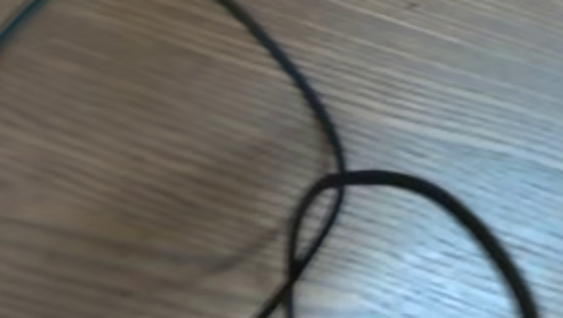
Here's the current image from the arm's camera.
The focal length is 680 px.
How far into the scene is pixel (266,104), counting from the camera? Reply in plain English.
Measured from the camera, pixel (266,104) is 30.6 cm away.

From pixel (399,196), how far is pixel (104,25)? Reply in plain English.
A string stretched from pixel (399,196) to pixel (104,25) would measure 15.1 cm.

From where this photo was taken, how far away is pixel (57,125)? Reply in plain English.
The camera is separated from pixel (57,125) by 30.9 cm.

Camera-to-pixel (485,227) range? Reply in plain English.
The distance between the camera and pixel (485,227) comes out to 29.9 cm.

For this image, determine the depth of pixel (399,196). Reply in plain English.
Pixel (399,196) is at a depth of 30.2 cm.

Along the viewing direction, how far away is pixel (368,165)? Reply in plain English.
Pixel (368,165) has a depth from the camera of 30.3 cm.

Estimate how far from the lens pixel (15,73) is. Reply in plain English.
Pixel (15,73) lies at roughly 31.1 cm from the camera.

